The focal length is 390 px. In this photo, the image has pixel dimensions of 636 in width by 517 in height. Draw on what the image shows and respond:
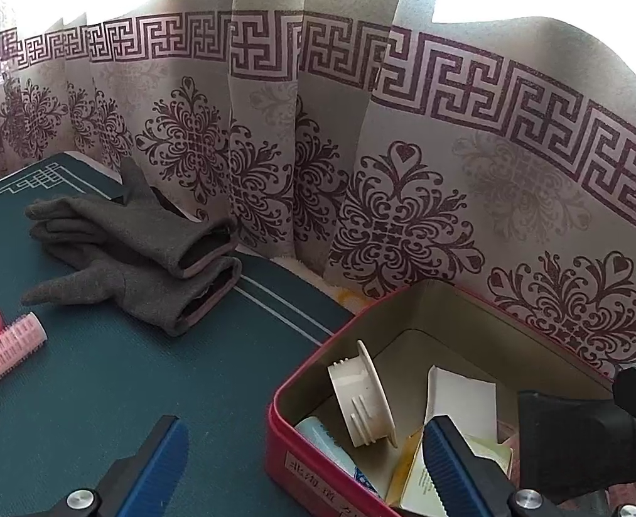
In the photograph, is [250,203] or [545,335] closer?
[545,335]

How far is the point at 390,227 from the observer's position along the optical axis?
272 mm

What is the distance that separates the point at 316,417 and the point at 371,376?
0.148 ft

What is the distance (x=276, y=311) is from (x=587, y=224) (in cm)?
22.9

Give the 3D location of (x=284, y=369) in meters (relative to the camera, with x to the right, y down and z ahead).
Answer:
(-0.023, 0.076, 0.258)

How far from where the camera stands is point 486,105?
0.198 metres

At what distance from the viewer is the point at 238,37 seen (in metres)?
0.220

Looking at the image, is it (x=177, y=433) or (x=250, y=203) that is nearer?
(x=177, y=433)

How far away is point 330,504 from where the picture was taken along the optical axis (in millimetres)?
156

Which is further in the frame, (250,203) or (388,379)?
(250,203)

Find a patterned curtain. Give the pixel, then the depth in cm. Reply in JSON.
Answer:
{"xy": [393, 191], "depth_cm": 24.9}

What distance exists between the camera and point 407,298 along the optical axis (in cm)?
27.7

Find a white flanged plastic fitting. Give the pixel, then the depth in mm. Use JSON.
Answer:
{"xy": [359, 401], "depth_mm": 191}

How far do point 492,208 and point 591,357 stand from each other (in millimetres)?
129

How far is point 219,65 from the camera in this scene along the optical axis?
1.025 ft

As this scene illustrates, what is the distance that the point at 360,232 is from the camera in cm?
28.1

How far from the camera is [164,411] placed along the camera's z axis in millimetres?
215

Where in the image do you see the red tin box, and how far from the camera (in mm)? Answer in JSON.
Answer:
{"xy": [362, 495], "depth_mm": 136}

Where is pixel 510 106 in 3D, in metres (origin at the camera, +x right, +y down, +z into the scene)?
(0.112, -0.094, 0.197)

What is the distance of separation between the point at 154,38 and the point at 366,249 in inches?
11.76
